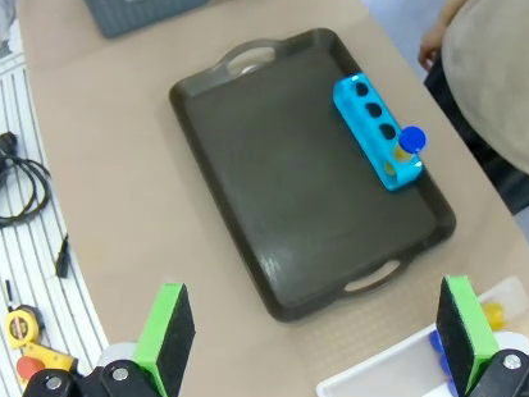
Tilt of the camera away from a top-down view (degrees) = 19
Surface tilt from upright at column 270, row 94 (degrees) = 90
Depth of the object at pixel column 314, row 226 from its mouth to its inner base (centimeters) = 2
